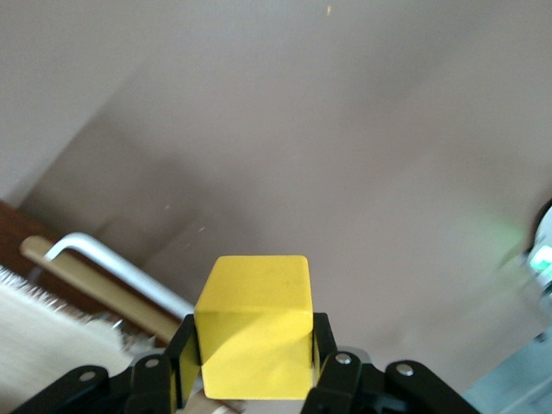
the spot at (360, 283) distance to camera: 0.540 meters.
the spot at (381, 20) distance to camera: 0.399 meters.
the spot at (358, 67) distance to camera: 0.415 meters.
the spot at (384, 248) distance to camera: 0.523 meters.
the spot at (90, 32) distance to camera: 0.359 meters.
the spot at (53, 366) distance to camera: 0.361 meters.
